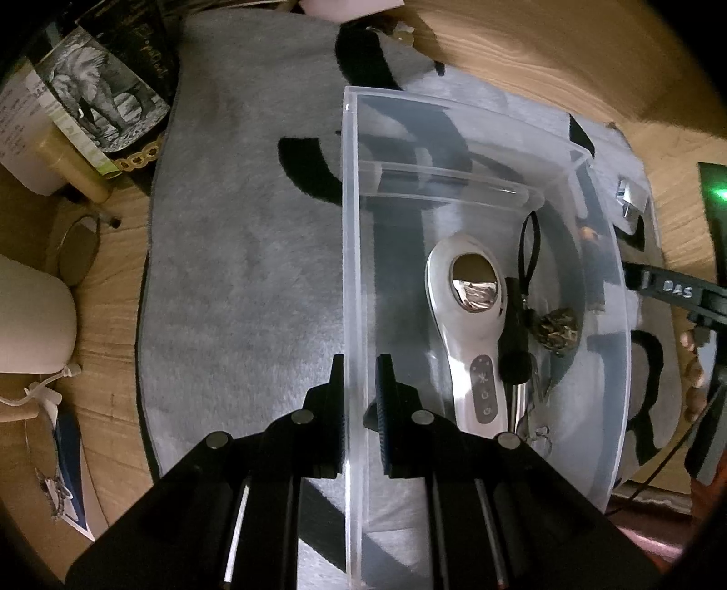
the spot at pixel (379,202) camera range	176 mm.
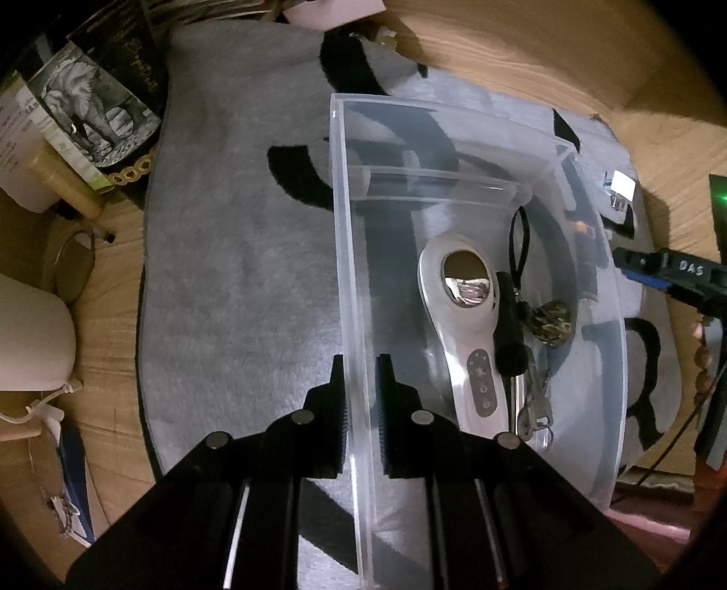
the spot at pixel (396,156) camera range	155 mm.
